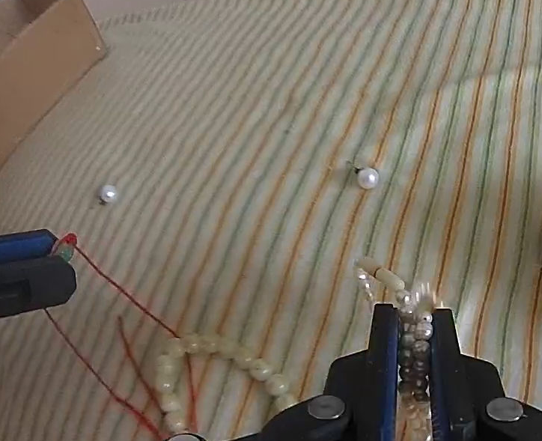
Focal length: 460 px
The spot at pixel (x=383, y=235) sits 16.9cm from the camera.
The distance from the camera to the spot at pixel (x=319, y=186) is 19.1cm.
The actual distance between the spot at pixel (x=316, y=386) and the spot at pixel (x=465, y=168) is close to 10.3cm.
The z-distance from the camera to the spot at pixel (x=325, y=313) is 16.1cm.
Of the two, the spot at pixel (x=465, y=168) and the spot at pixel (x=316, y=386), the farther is the spot at pixel (x=465, y=168).
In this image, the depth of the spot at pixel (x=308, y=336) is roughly 15.8cm.
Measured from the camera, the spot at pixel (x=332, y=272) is 16.8cm away.
